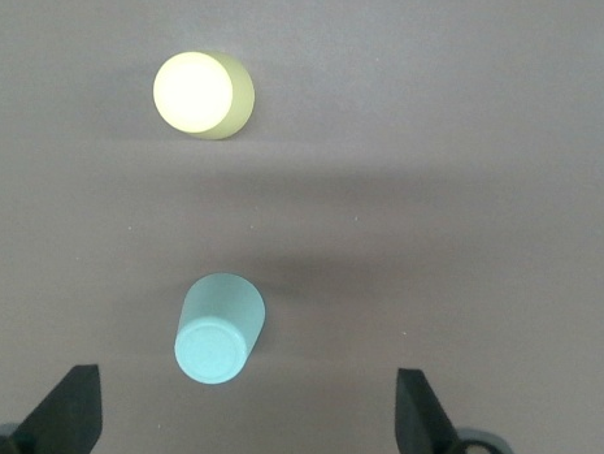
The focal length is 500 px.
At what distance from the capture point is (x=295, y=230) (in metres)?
0.455

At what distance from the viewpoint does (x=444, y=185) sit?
44.6cm

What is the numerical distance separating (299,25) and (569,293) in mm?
342

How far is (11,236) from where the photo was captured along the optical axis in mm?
454

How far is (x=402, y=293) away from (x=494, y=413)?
152 mm

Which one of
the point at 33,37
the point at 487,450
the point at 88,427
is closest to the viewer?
the point at 487,450

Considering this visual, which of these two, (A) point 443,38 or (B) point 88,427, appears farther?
(A) point 443,38

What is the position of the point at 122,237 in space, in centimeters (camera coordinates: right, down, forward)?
(-16.4, 0.9, 45.5)

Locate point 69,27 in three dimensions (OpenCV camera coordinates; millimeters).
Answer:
(-199, -170, 413)

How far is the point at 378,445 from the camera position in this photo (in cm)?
50.3

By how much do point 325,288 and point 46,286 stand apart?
0.261 metres

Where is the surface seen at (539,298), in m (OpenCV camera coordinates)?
(0.218, 0.065, 0.470)

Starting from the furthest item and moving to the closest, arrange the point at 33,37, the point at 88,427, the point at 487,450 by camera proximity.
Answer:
the point at 33,37 > the point at 88,427 > the point at 487,450

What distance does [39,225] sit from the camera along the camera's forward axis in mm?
452

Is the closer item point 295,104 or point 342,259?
point 295,104

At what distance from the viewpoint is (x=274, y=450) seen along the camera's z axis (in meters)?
0.504

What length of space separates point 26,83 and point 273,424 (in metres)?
0.388

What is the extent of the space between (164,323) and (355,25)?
1.044 feet

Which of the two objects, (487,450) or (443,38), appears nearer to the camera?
(487,450)

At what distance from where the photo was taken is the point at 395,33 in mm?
417

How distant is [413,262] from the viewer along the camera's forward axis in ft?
1.515

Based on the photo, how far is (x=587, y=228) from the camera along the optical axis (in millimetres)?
455

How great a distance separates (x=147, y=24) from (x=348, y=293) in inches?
11.65
